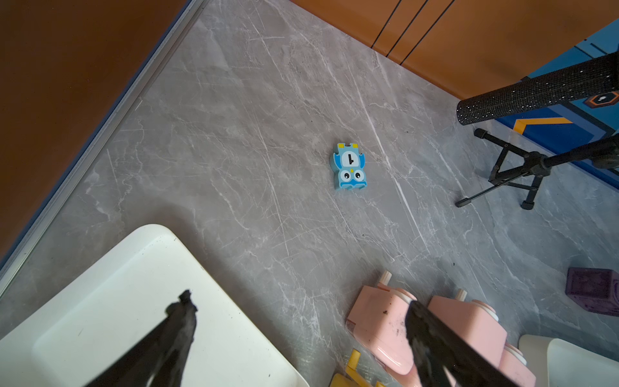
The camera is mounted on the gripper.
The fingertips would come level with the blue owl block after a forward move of twenty-six centimetres.
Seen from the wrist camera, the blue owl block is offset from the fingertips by seven centimetres to the right.
